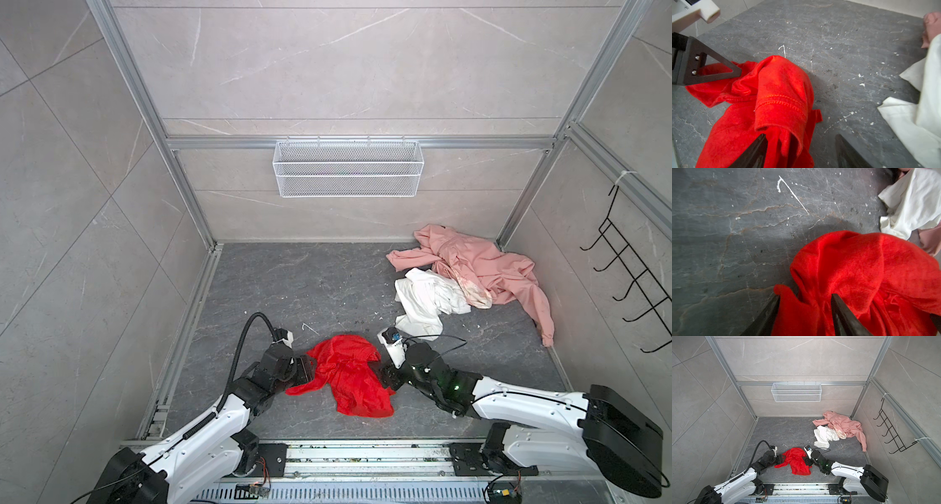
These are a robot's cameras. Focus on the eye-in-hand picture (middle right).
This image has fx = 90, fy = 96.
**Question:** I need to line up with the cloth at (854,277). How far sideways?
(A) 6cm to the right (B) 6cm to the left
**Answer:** (A)

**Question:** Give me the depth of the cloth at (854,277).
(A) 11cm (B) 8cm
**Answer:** (A)

